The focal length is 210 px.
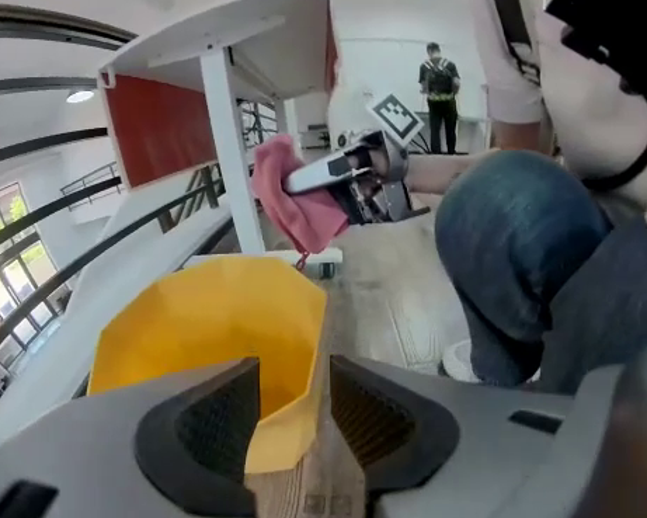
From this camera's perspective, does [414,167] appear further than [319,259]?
No

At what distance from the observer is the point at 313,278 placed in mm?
688

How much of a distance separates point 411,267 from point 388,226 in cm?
35.3

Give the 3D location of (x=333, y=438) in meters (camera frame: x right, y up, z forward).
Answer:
(0.025, -0.304, 0.299)

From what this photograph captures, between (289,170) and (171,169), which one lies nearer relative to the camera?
(289,170)

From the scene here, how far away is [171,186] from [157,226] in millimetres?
653

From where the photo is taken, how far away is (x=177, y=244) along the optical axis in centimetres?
77.6

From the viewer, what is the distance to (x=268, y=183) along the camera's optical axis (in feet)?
0.689

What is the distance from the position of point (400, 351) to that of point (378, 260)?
38.0cm

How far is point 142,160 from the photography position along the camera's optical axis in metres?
0.485

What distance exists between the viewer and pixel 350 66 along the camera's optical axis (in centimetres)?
295.6

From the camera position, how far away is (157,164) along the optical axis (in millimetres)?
557

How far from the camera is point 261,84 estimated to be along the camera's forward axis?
2.671 feet

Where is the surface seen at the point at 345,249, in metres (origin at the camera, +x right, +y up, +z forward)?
(0.090, 0.039, 0.849)

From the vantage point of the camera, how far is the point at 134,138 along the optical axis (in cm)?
43.6

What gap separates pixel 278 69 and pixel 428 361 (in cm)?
110.8

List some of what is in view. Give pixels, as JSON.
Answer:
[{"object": "distant person", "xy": [442, 77]}, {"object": "bin", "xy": [204, 319]}]

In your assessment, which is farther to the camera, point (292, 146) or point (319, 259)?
point (319, 259)
